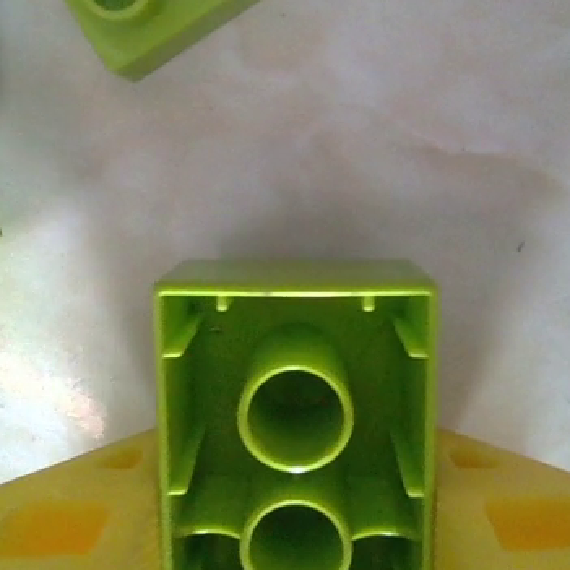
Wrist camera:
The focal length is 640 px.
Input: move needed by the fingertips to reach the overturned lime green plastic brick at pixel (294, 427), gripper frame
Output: 0.0 cm to the right, then 1.6 cm up, then 1.0 cm back.
